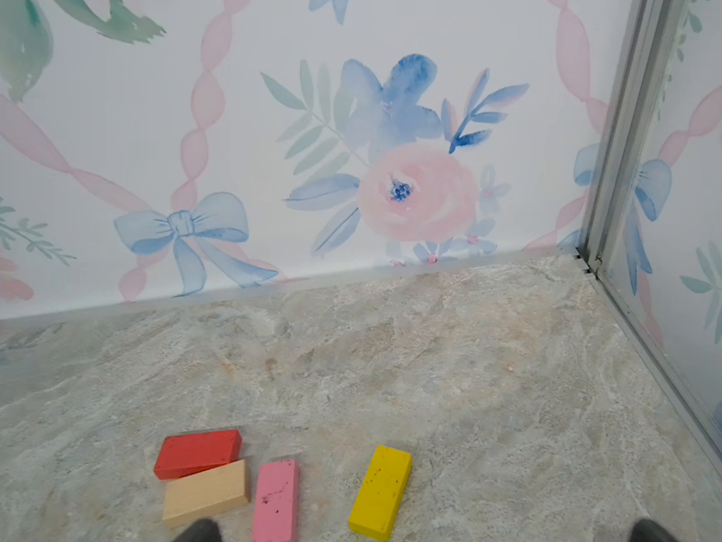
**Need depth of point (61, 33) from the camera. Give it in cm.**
43.3

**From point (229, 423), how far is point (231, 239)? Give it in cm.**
22.0

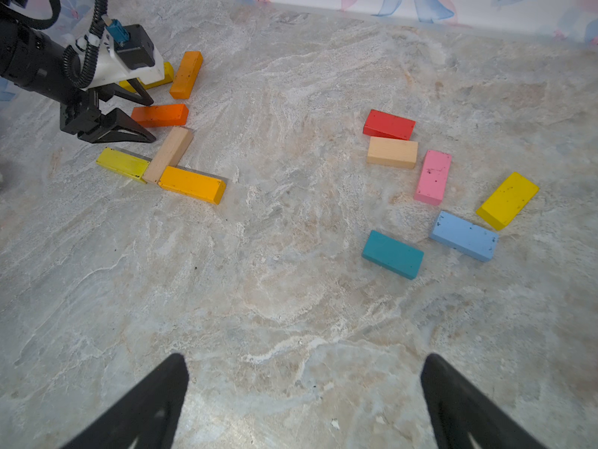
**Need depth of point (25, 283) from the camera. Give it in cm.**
34.8

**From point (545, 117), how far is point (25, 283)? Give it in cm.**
71.5

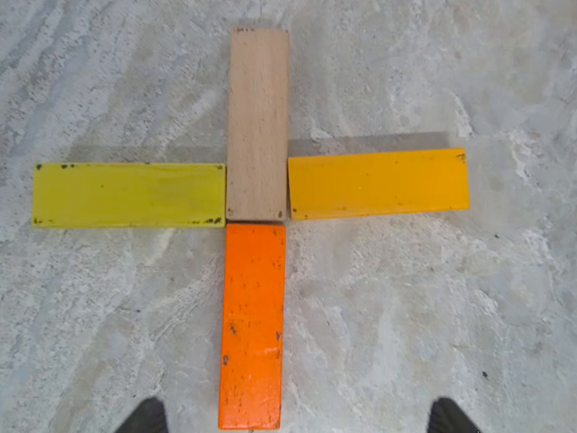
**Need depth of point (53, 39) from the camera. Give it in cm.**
21.1

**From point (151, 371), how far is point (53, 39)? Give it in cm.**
16.3

